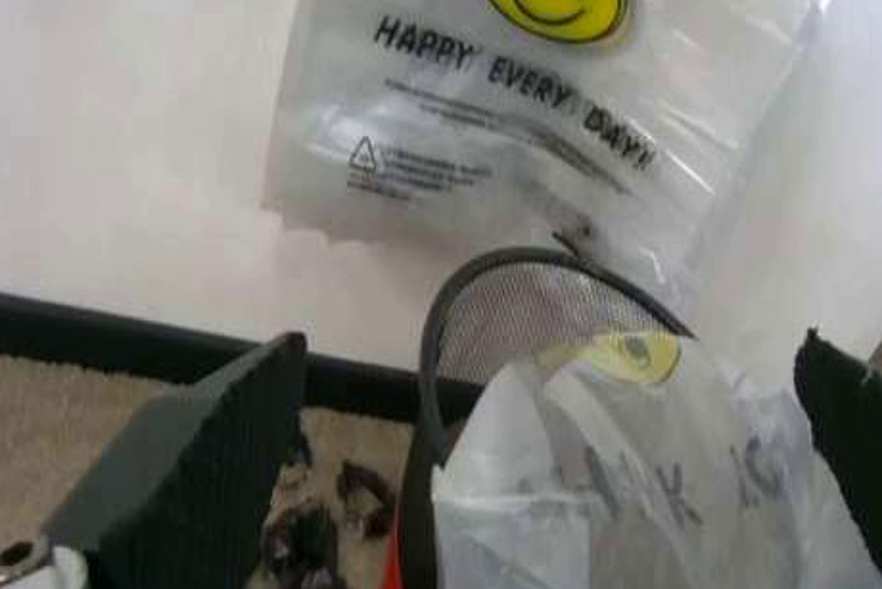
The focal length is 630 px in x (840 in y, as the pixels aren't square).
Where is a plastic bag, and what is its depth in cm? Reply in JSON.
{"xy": [464, 121], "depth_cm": 43.8}
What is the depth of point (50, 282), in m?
0.52
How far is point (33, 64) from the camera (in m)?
0.42
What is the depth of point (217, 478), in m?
0.09
